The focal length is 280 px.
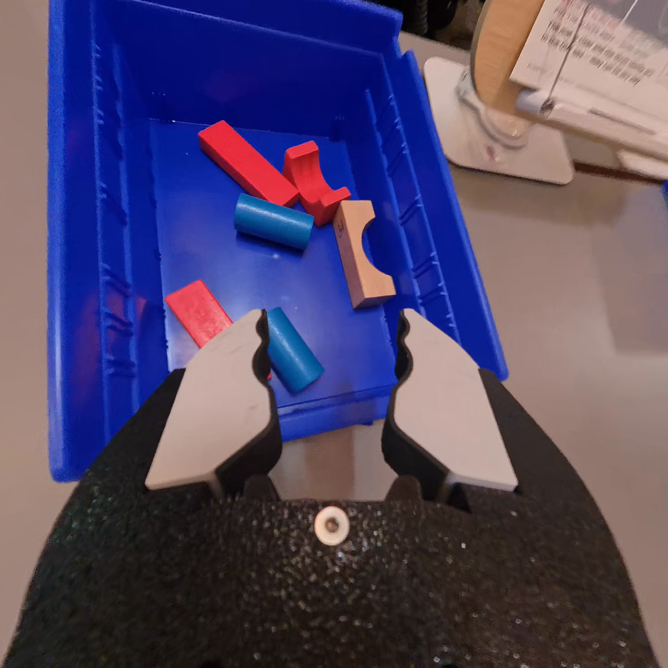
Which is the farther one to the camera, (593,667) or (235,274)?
(235,274)

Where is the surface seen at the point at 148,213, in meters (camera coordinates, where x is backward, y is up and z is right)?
(-0.209, 0.090, -0.138)

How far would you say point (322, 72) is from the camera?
9.28 inches

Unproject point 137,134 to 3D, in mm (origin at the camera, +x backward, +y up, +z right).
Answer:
(-210, 150, -147)

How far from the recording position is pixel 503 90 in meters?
0.236

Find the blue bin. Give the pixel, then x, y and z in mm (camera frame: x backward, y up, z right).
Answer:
[83, 253], at (-128, 37, -115)

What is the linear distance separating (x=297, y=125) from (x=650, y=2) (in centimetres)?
28.3

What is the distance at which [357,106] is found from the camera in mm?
267

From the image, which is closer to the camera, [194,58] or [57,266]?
[57,266]

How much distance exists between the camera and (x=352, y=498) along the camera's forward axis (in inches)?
8.73

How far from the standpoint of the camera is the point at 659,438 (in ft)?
1.086

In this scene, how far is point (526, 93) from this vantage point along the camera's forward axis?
23.6cm

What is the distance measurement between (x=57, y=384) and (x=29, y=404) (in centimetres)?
12.1

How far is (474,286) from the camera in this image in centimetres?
17.5

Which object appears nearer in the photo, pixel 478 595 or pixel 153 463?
pixel 478 595

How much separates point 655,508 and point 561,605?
438mm

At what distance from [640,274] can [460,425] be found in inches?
20.90

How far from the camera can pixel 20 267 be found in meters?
0.194
